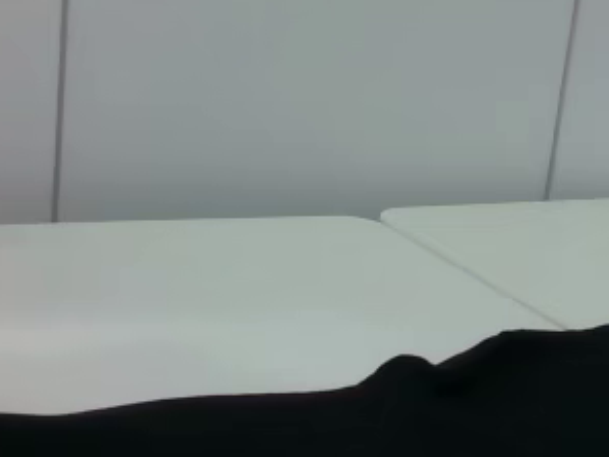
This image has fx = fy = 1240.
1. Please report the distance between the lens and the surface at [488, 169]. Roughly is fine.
989 mm
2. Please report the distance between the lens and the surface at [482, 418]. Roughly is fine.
563 mm
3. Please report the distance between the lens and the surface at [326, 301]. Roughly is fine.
714 mm
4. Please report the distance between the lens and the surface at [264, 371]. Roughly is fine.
608 mm
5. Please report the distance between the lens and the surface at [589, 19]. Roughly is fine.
975 mm
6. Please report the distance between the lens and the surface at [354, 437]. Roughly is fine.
530 mm
